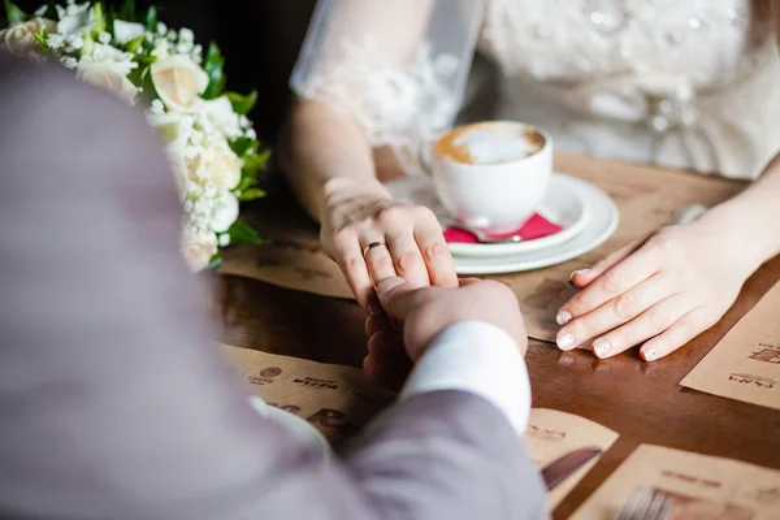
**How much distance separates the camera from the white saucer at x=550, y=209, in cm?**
116.1

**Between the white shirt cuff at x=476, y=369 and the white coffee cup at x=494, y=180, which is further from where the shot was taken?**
white coffee cup

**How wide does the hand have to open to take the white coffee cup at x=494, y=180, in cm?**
8.9

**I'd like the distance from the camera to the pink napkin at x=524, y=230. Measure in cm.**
111.5

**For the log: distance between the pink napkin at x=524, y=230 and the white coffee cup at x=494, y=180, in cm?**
6.6

